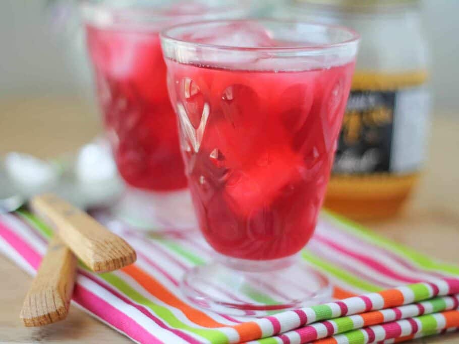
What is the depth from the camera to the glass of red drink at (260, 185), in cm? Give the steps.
Opposite edges: (259, 20), (259, 315)
True size across the view: about 12.8 cm
Size in pixels = 315 - 20 = 295 px
Focal length: about 1370 px
Depth = focal length * true size / size in pixels = 1370 * 12.8 / 295 = 59.4 cm
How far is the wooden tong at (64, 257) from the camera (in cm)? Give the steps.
Opposite edges: (43, 193), (43, 326)
True size across the view: about 5.8 cm
Size in pixels = 326 - 193 = 133 px
Depth = focal length * true size / size in pixels = 1370 * 5.8 / 133 = 59.7 cm
